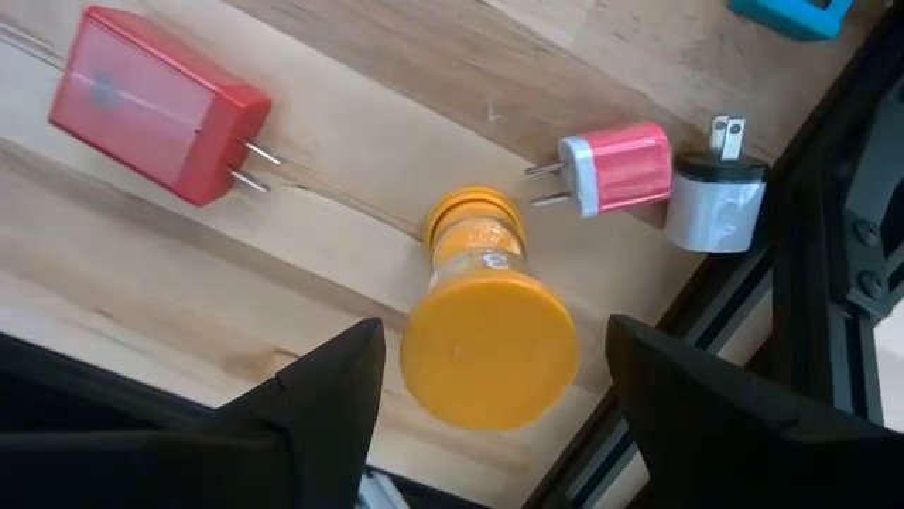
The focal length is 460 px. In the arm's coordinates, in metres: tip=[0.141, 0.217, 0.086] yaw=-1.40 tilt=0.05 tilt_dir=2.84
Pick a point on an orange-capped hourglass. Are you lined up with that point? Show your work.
Orange-capped hourglass: at (488, 337)
Spot straight below the gripper: (505, 331)
Offset right in the image ≈ -0.004 m
Offset up in the image ≈ 0.002 m
Image right, in the arm's axes = (cos(yaw), sin(yaw)) = (cos(-1.40), sin(-1.40)) = (0.170, -0.985)
Image up, in the arm's axes = (-sin(yaw), cos(yaw)) = (0.985, 0.170)
Move = offset right × image right + offset up × image up = -0.004 × (0.170, -0.985) + 0.002 × (0.985, 0.170) = (0.001, 0.004) m
Goal = tip + move = (0.141, 0.217) + (0.001, 0.004) = (0.142, 0.221) m
Length of the move = √(0.001² + 0.004²) = 0.004 m
Lined up (within 0.02 m)? 0.004 < 0.02, so yes
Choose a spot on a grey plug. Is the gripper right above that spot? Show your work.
Grey plug: at (716, 207)
Spot straight below the gripper: (505, 331)
Offset right in the image ≈ 0.084 m
Offset up in the image ≈ 0.009 m
Image right, in the arm's axes = (cos(yaw), sin(yaw)) = (cos(-1.40), sin(-1.40)) = (0.170, -0.985)
Image up, in the arm's axes = (-sin(yaw), cos(yaw)) = (0.985, 0.170)
Move = offset right × image right + offset up × image up = 0.084 × (0.170, -0.985) + 0.009 × (0.985, 0.170) = (0.023, -0.081) m
Goal = tip + move = (0.141, 0.217) + (0.023, -0.081) = (0.164, 0.136) m
Length of the move = √(0.023² + (-0.081)²) = 0.084 m
Lined up (within 0.02 m)? 0.084 ≥ 0.02, so no
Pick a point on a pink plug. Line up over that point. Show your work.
Pink plug: at (617, 168)
Spot straight below the gripper: (505, 331)
Offset right in the image ≈ 0.045 m
Offset up in the image ≈ 0.023 m
Image right, in the arm's axes = (cos(yaw), sin(yaw)) = (cos(-1.40), sin(-1.40)) = (0.170, -0.985)
Image up, in the arm's axes = (-sin(yaw), cos(yaw)) = (0.985, 0.170)
Move = offset right × image right + offset up × image up = 0.045 × (0.170, -0.985) + 0.023 × (0.985, 0.170) = (0.030, -0.040) m
Goal = tip + move = (0.141, 0.217) + (0.030, -0.040) = (0.171, 0.177) m
Length of the move = √(0.030² + (-0.040)²) = 0.050 m
Already lined up (within 0.02 m)? 0.050 ≥ 0.02, so no
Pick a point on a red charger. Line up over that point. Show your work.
Red charger: at (157, 119)
Spot straight below the gripper: (505, 331)
Offset right in the image ≈ -0.116 m
Offset up in the image ≈ 0.040 m
Image right, in the arm's axes = (cos(yaw), sin(yaw)) = (cos(-1.40), sin(-1.40)) = (0.170, -0.985)
Image up, in the arm's axes = (-sin(yaw), cos(yaw)) = (0.985, 0.170)
Move = offset right × image right + offset up × image up = -0.116 × (0.170, -0.985) + 0.040 × (0.985, 0.170) = (0.020, 0.121) m
Goal = tip + move = (0.141, 0.217) + (0.020, 0.121) = (0.161, 0.338) m
Length of the move = √(0.020² + 0.121²) = 0.123 m
Already lined up (within 0.02 m)? 0.123 ≥ 0.02, so no
